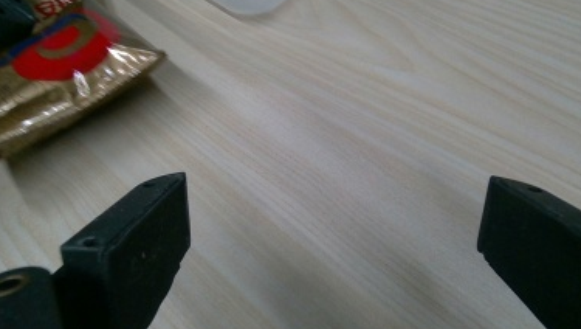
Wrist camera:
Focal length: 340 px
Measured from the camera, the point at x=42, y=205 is 15.0 centimetres away.
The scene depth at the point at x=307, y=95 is 16.5 centimetres.
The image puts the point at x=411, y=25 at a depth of 18.1 centimetres.
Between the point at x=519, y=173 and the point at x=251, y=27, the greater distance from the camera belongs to the point at x=251, y=27.
